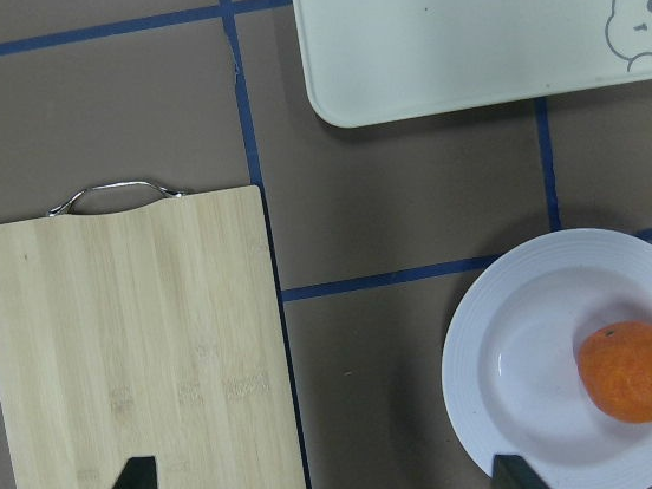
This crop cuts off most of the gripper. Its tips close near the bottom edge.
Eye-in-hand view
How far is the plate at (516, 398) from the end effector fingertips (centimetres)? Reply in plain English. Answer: My estimate: 36.0 cm.
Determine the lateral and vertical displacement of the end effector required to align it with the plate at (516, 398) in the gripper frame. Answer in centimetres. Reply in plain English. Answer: It's 19.0 cm to the right and 8.0 cm down.
